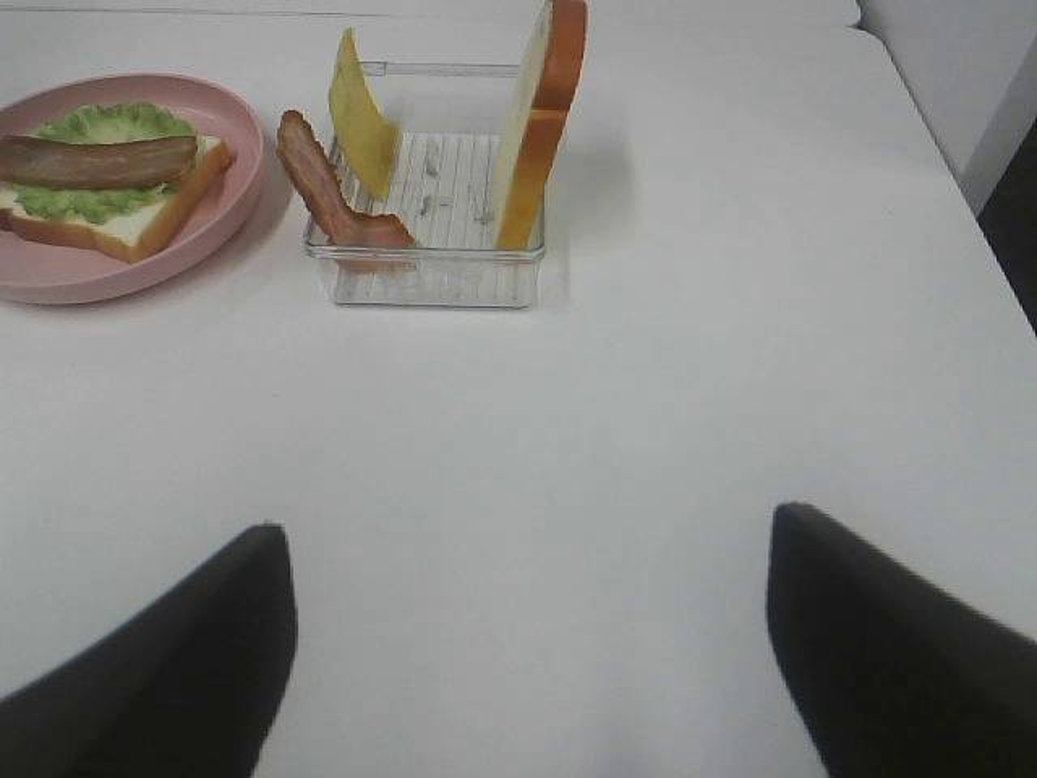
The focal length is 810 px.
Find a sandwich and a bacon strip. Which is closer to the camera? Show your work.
Sandwich: at (109, 179), depth ~ 50.0 cm
Bacon strip: at (303, 161), depth ~ 43.7 cm
Depths: 43.7 < 50.0
Closer to the camera: bacon strip
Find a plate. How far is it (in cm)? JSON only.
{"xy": [38, 274], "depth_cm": 48.5}
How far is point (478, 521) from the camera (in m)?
0.385
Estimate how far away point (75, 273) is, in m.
0.486
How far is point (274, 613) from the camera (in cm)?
10.9
